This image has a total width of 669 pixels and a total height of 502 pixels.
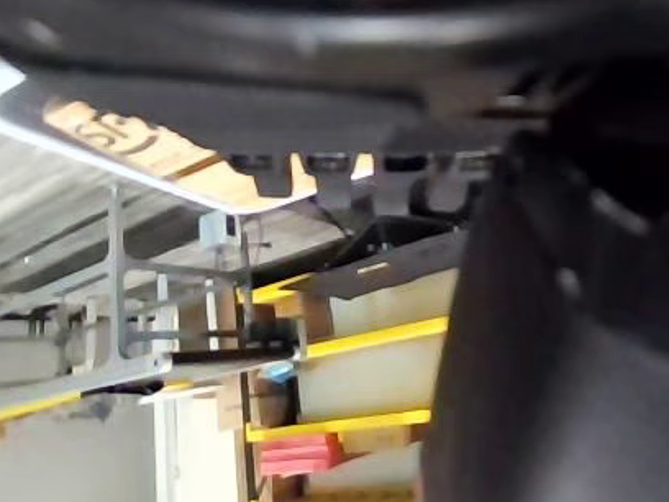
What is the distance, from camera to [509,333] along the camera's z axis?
0.180ft

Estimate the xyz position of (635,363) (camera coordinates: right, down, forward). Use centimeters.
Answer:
(2.7, 1.0, 4.4)

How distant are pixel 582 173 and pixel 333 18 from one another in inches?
1.16

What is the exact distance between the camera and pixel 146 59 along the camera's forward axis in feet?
0.18

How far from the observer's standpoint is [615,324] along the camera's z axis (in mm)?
45

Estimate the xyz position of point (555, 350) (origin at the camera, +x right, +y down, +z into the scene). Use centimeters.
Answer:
(2.2, 1.0, 4.9)

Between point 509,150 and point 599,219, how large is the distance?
0.02 metres

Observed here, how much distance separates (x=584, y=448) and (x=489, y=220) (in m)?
0.03

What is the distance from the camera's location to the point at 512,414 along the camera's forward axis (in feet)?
0.18

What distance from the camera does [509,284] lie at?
0.06 meters

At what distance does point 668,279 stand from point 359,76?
1.43 inches

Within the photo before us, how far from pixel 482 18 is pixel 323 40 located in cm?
1.6

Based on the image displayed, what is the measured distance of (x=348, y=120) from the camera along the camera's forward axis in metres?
0.07

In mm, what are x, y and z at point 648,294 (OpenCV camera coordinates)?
(28, 4, 44)

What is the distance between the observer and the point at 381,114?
0.06 metres

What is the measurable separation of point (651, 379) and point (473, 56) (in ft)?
0.12

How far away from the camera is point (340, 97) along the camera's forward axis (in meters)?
0.06

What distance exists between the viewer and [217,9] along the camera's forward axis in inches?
1.99
